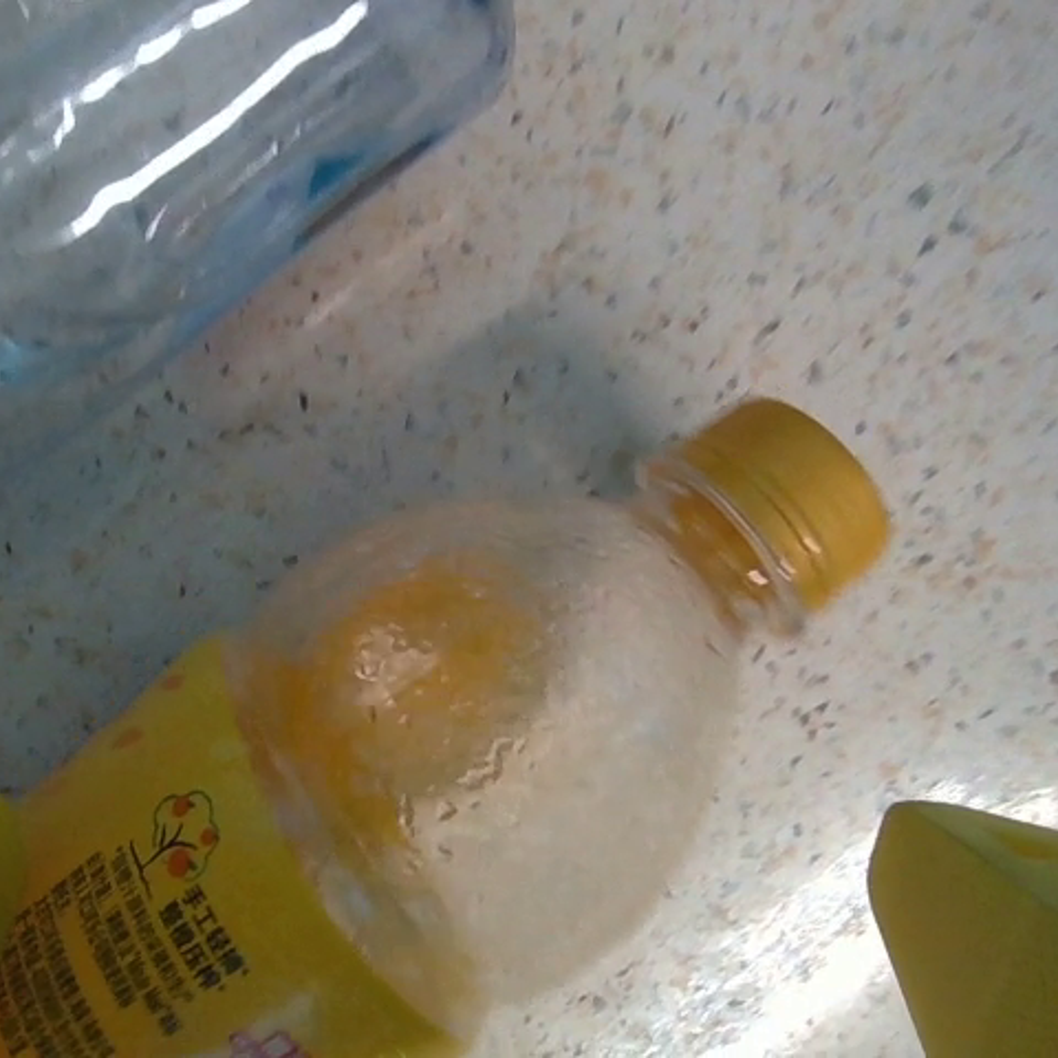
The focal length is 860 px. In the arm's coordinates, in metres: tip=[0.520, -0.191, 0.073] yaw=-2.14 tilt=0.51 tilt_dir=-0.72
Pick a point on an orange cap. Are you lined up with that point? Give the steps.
Orange cap: at (801, 499)
Spot straight below the gripper: (443, 843)
Gap right in the picture: about 0.049 m
Gap up in the picture: about 0.038 m
Picture right, in the arm's axes = (cos(yaw), sin(yaw)) = (cos(-2.14), sin(-2.14)) = (-0.539, -0.842)
Picture up, in the arm's axes = (-sin(yaw), cos(yaw)) = (0.842, -0.539)
Move = gap right * picture right + gap up * picture up = 0.049 * (-0.539, -0.842) + 0.038 * (0.842, -0.539) = (0.006, -0.062) m
New position = tip + move = (0.520, -0.191) + (0.006, -0.062) = (0.526, -0.253) m
Length of the move = sqrt(0.006^2 + (-0.062)^2) = 0.062 m
Lined up (within 0.02 m)? 0.062 >= 0.02, so no
